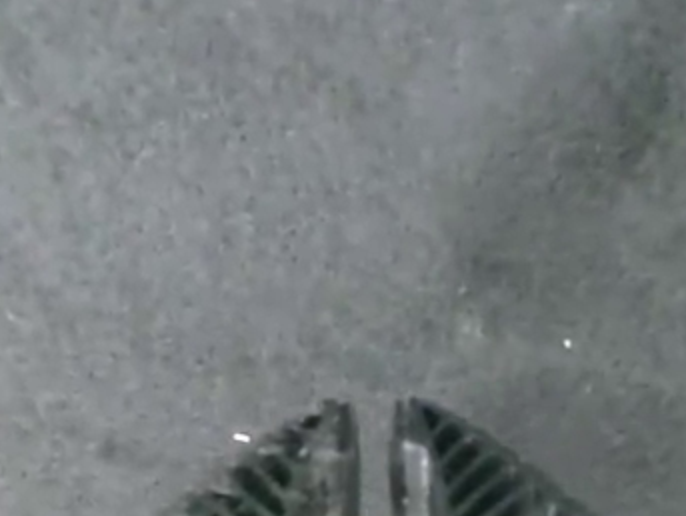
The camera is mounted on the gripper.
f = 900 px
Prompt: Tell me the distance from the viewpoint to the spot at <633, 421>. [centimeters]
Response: 14.3

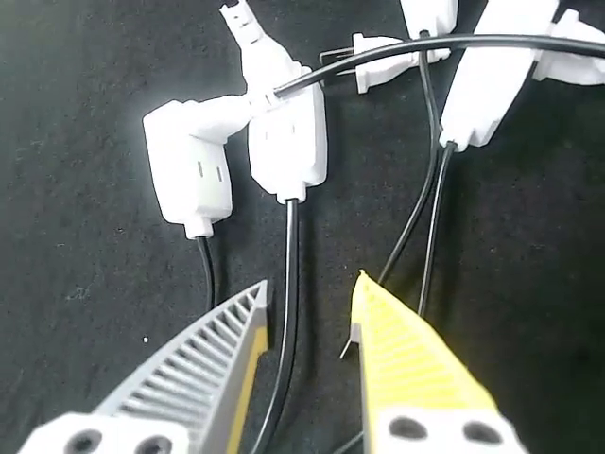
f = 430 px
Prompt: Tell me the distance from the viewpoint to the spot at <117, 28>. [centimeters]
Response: 27.0

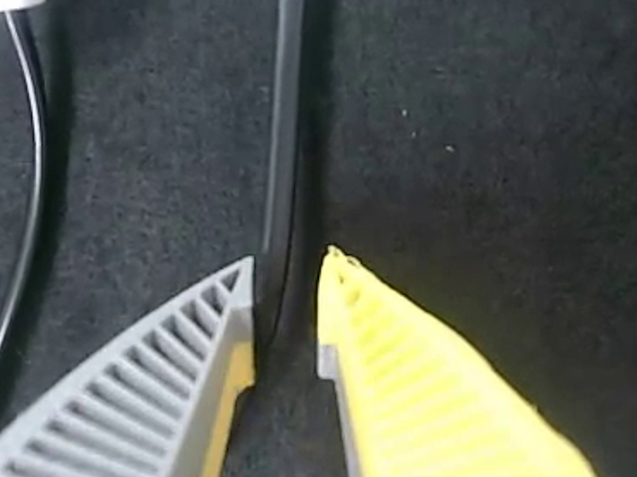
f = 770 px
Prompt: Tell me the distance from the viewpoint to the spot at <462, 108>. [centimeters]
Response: 13.4

